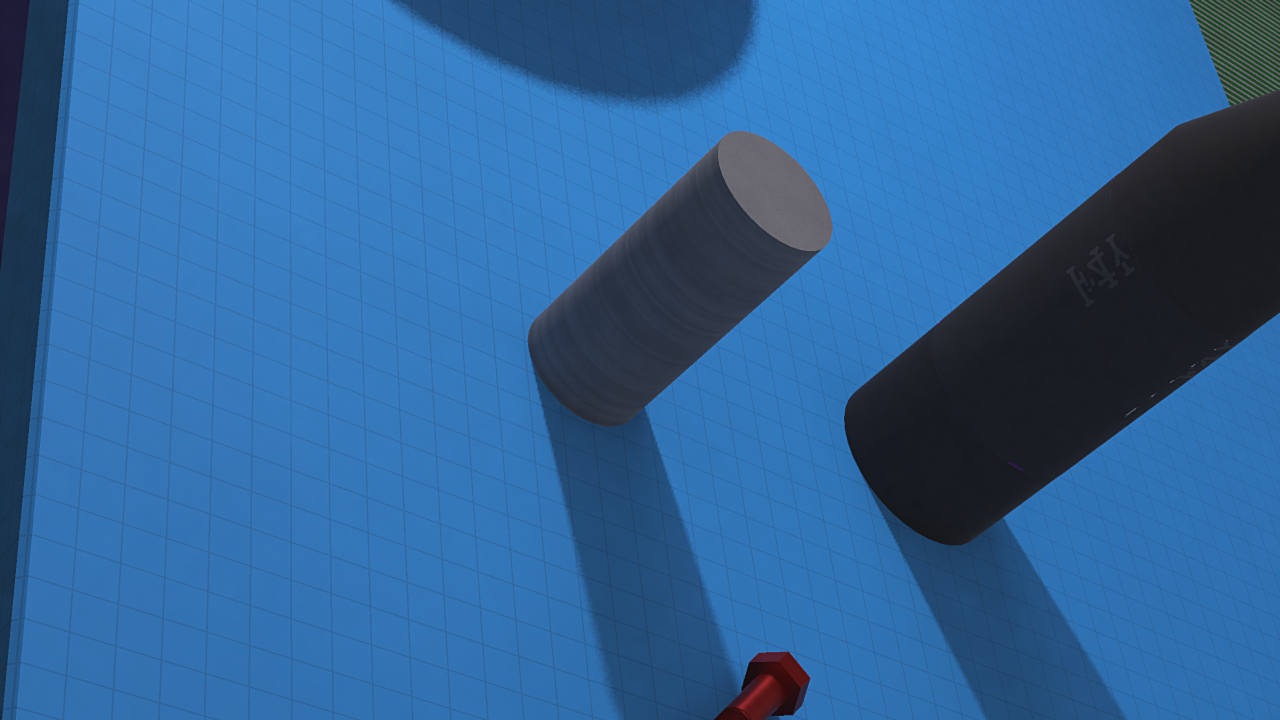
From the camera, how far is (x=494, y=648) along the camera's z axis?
0.557 meters

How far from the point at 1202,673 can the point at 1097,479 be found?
0.077m

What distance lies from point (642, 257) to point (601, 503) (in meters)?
0.068

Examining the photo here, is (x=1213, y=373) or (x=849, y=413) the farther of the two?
(x=1213, y=373)

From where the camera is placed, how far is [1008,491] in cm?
69.4

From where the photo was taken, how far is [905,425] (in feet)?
2.279

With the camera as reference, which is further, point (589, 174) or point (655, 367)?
point (589, 174)

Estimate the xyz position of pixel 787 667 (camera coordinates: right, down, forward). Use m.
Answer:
(0.039, 0.081, 0.600)

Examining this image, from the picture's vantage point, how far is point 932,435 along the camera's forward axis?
0.689 m

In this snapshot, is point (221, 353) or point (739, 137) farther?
point (739, 137)

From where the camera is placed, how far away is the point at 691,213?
59.3cm

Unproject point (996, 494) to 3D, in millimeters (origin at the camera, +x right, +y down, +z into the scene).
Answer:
(108, 41, 694)

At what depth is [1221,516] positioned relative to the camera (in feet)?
2.766

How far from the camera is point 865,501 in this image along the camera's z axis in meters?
0.698

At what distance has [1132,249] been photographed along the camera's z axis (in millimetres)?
642

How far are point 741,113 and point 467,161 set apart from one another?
0.150m

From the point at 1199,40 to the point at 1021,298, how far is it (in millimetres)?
503
